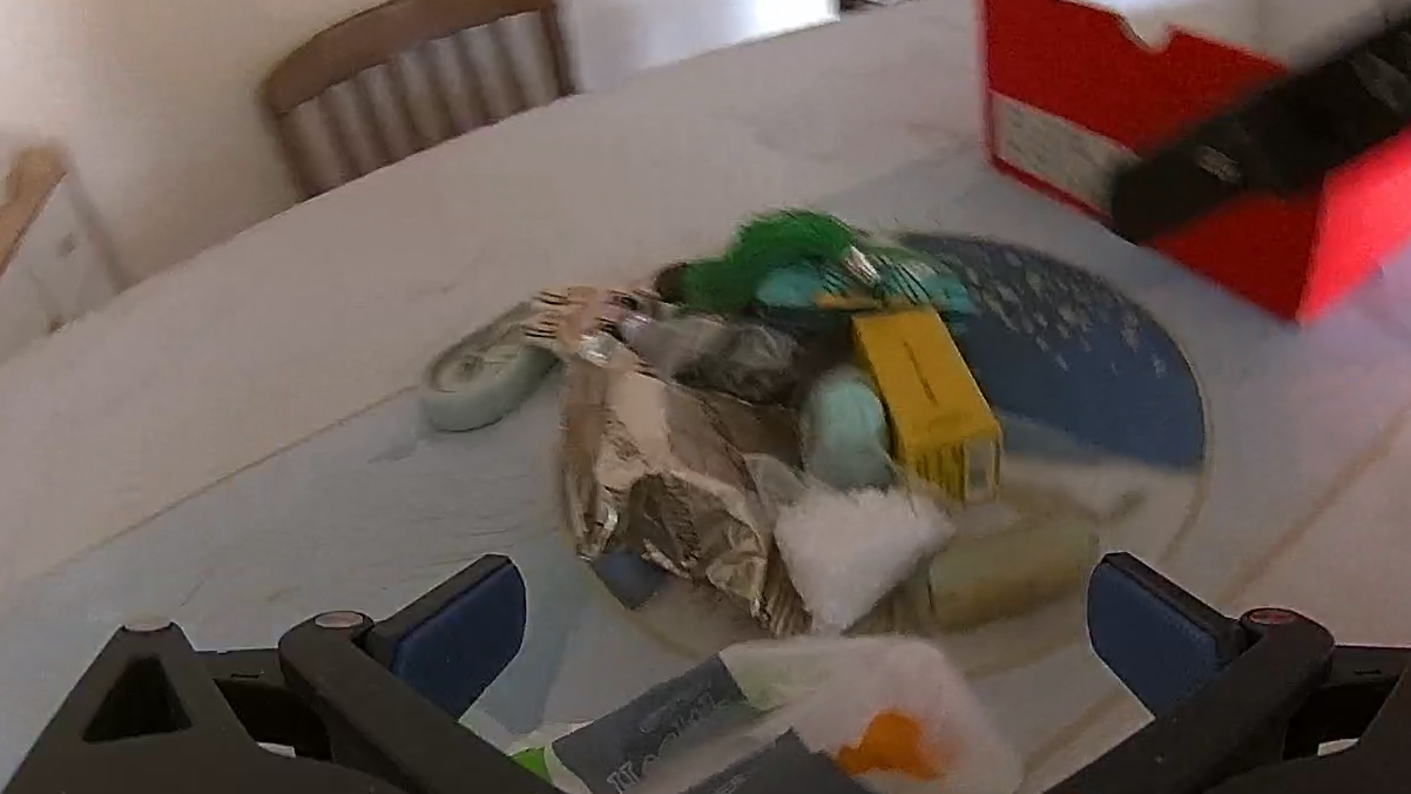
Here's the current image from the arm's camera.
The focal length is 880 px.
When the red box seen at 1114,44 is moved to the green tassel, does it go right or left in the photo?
left
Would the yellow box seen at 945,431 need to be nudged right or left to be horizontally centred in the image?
left
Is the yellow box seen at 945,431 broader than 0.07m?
no
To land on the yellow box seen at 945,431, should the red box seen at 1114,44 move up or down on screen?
down
